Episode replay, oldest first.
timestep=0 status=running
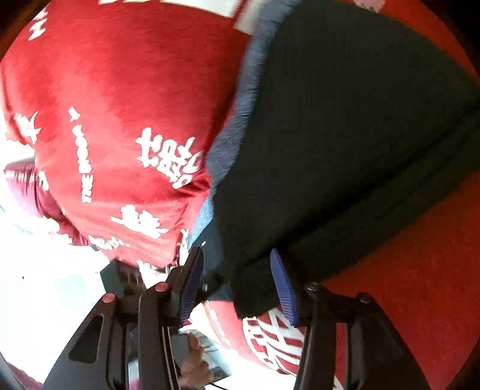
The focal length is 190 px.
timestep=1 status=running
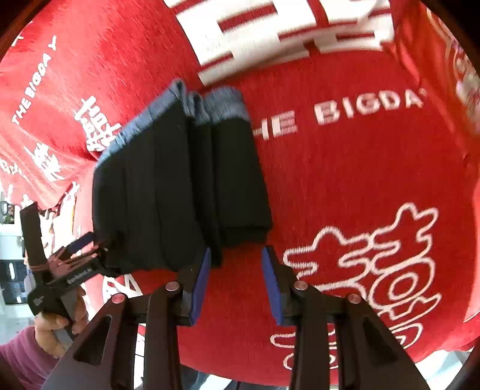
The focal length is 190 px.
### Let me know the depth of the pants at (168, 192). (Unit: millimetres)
159 mm.

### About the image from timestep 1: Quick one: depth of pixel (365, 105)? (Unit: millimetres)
134 mm.

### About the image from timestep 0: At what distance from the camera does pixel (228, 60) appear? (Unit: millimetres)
162 mm.

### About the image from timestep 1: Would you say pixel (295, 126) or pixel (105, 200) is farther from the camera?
Pixel (105, 200).

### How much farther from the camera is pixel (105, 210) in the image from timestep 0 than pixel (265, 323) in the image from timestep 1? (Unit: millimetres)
326 mm.

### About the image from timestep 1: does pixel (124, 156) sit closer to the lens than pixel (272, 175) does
No.

